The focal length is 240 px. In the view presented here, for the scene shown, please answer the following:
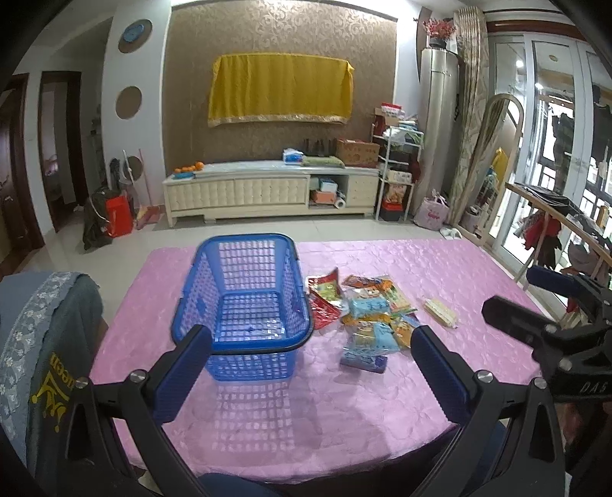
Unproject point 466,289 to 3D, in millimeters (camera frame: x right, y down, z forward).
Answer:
(408, 84, 508)

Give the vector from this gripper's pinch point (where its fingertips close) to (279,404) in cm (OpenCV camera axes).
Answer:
(-4.1, 16.8, 14.3)

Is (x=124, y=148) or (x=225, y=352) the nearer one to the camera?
(x=225, y=352)

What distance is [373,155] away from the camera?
1.662 m

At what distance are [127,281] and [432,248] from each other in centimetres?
148.8

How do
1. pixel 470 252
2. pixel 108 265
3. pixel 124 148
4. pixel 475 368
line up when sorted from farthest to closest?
pixel 124 148, pixel 108 265, pixel 470 252, pixel 475 368

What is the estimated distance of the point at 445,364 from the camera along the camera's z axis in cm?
7.0

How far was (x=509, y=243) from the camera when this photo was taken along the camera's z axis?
1.441 metres

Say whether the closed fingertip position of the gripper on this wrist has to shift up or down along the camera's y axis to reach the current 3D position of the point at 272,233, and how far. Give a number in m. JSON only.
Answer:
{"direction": "up", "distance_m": 0.078}

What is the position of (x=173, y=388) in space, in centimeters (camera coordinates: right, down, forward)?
(-5.1, 4.9, 6.7)

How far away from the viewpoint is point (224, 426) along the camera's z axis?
23.3cm

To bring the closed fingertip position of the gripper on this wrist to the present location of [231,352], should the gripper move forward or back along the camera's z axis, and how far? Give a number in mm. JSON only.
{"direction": "forward", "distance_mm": 87}

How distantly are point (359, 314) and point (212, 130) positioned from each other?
5.999 ft

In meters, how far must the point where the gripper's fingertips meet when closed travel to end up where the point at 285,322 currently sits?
0.284

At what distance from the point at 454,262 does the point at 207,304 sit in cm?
66.4

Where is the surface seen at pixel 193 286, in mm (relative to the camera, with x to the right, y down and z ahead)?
(-170, 43, 311)

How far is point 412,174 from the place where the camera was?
5.471ft

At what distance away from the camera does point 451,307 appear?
452 millimetres

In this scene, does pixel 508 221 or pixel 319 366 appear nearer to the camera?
pixel 319 366

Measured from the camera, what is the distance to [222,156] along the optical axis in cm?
170.2

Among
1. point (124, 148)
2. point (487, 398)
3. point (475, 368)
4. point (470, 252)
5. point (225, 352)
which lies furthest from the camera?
point (124, 148)

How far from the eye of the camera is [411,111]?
1711 mm

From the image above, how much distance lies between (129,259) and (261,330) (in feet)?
4.511

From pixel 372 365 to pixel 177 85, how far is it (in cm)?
212.8

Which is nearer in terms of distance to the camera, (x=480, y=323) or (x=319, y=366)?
(x=319, y=366)

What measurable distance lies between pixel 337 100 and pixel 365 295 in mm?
1724

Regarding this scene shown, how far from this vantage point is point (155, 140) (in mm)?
1434
